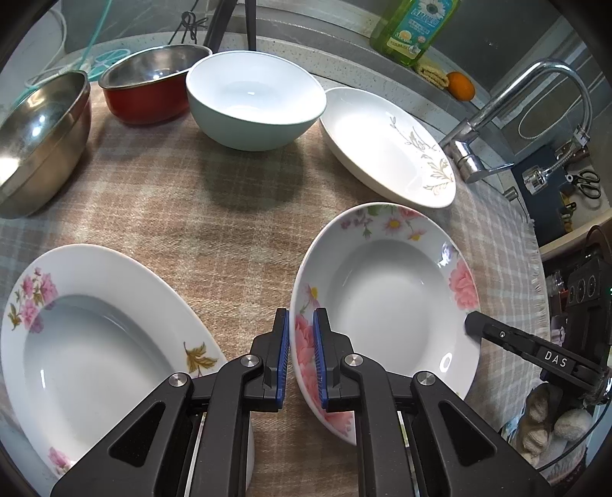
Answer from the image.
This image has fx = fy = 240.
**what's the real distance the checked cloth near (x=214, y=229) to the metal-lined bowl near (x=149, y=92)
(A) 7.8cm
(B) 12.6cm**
(B)

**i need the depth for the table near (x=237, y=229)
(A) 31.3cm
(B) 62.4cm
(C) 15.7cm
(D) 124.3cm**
(C)

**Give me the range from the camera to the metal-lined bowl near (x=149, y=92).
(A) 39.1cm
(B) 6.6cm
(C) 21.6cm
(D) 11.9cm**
(D)

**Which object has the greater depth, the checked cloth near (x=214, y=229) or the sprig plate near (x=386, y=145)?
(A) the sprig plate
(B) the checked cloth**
(A)

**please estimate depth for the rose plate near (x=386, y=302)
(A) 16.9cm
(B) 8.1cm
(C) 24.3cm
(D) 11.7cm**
(A)

